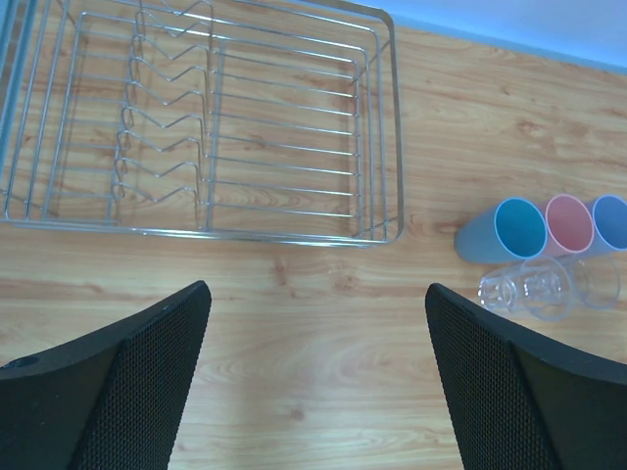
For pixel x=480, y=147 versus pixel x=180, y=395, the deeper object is pixel x=480, y=147.
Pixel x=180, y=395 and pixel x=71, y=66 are 0.520 m apart.
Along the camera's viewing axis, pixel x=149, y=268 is 0.445 m out.
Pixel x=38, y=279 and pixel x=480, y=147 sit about 0.629 m from each other.
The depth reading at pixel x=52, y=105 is 0.458 m.
